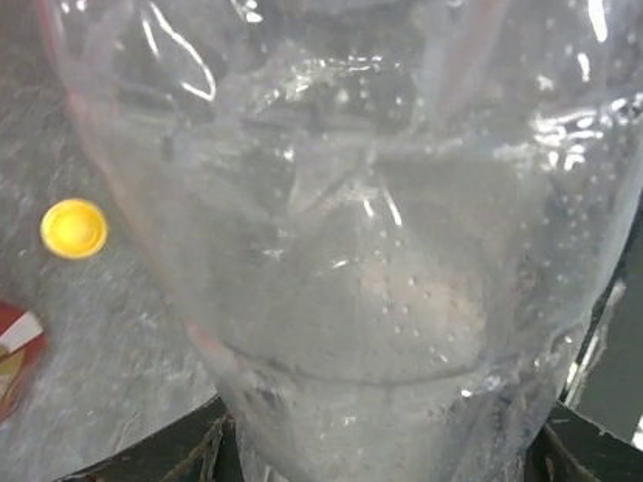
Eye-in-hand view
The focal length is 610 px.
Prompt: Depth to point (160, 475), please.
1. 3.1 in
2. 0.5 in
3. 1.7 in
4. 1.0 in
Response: 1.

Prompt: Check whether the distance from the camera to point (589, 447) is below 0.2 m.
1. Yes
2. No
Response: 1.

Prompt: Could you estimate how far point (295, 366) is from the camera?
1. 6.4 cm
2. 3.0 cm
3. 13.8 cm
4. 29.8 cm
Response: 1.

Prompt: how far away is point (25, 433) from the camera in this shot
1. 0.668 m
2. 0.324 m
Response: 2.

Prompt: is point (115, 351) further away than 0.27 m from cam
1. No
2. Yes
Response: 2.

